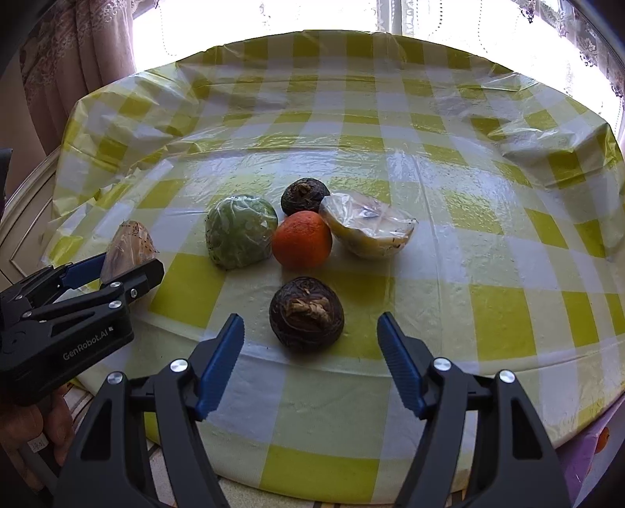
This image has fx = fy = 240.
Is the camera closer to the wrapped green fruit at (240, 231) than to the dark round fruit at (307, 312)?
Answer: No
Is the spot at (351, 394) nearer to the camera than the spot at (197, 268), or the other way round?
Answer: spot at (351, 394)
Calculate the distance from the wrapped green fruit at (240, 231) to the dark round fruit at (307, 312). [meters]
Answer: 0.072
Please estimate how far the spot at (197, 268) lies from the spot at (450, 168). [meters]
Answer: 0.280
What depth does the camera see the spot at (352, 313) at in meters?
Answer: 0.138
